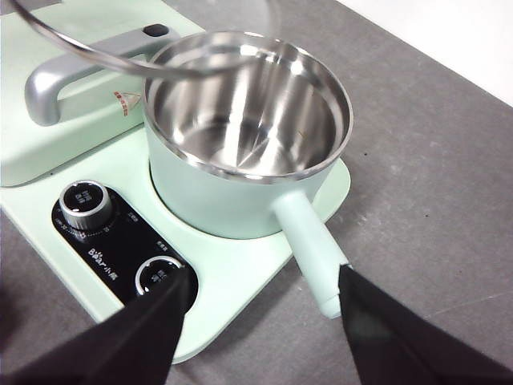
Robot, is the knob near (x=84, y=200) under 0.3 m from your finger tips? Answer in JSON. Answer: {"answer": true}
